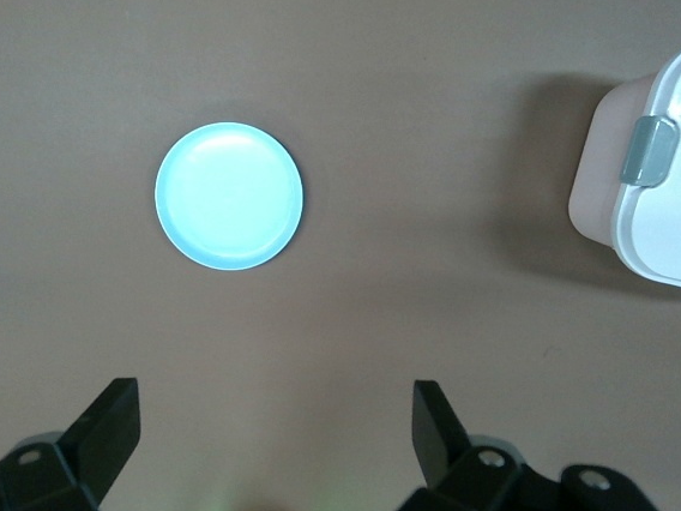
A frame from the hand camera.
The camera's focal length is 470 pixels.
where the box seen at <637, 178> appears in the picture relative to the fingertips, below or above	above
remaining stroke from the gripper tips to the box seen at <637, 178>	28 centimetres
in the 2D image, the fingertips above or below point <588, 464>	above
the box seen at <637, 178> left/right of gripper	right
